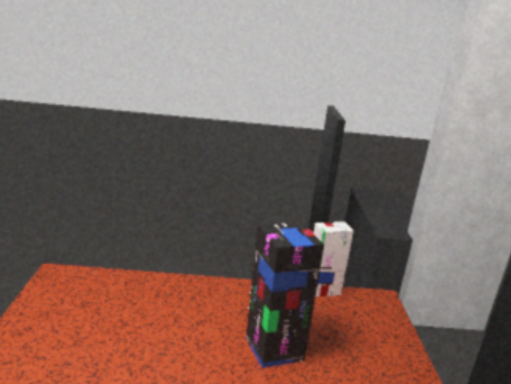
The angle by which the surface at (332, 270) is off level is 90 degrees.
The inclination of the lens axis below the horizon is 20 degrees.
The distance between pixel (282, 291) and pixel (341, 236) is 11 inches.
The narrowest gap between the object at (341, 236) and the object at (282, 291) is 6 inches.
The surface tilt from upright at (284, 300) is 0 degrees.
